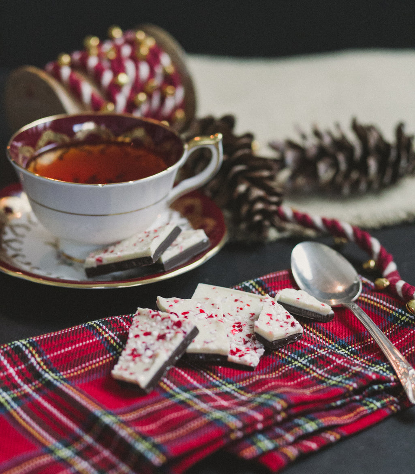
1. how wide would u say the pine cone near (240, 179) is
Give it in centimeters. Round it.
5 cm
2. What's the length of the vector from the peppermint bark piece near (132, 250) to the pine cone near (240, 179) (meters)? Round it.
0.10 m
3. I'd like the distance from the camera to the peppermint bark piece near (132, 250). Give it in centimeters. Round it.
34 cm
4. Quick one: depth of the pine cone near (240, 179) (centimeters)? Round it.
41 cm
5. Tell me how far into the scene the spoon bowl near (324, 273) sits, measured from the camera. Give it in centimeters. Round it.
36 cm
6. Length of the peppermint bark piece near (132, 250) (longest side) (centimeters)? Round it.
5 cm
